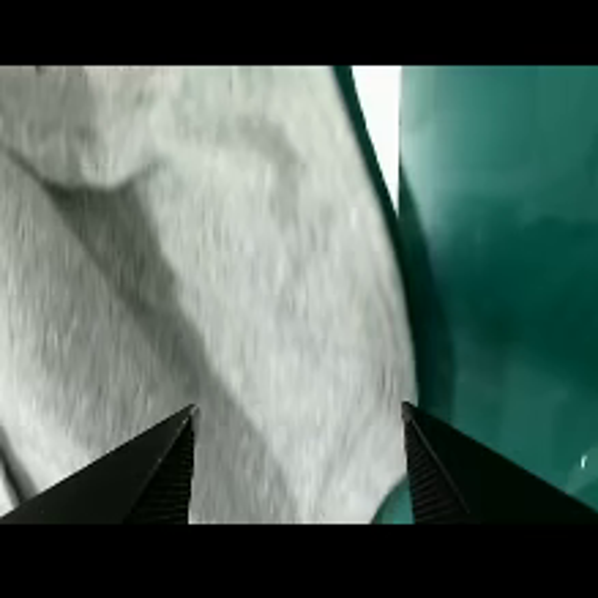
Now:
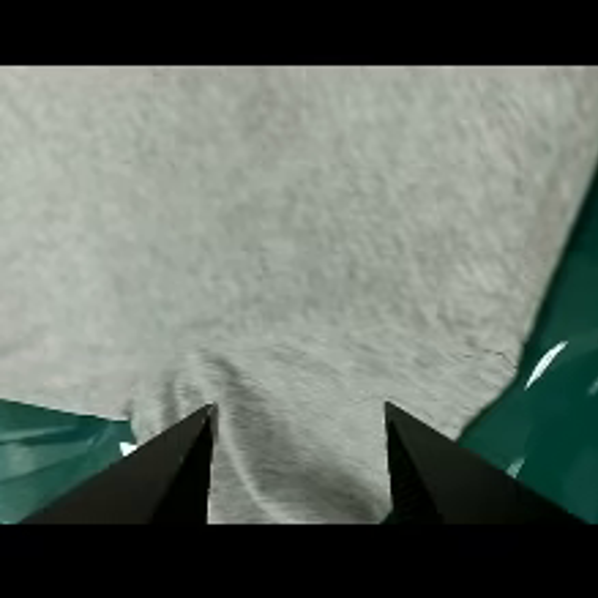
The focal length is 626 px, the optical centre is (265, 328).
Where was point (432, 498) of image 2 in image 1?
on the gripper
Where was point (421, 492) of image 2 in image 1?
on the gripper
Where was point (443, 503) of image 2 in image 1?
on the gripper
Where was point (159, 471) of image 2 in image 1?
on the gripper
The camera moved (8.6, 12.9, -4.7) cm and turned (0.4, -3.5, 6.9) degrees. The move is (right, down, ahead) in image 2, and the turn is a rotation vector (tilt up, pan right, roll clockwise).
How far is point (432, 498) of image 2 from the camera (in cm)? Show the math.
In image 1: it moves with the camera, so can't triangulate
Depth by eye ≈ 13.3 cm
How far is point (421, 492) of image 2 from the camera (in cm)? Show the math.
In image 1: it moves with the camera, so can't triangulate
Depth by eye ≈ 14.0 cm
